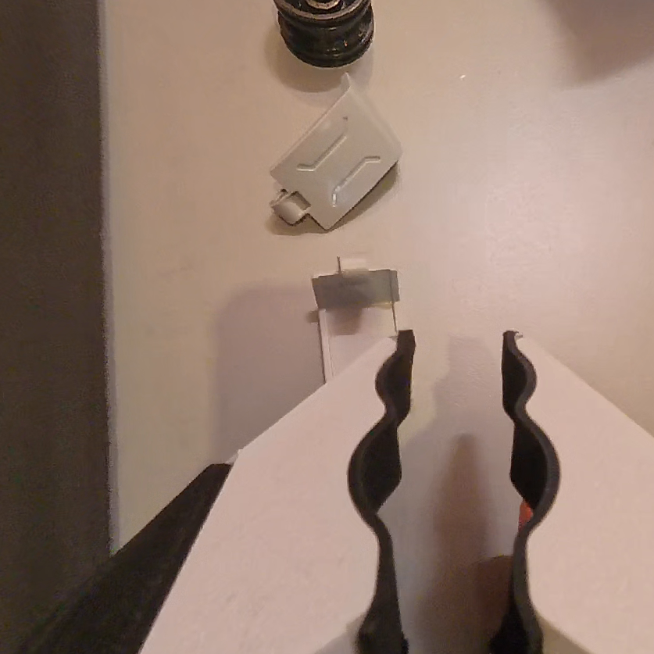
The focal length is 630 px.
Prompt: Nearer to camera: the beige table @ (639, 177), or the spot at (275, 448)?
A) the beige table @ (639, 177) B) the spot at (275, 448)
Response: B

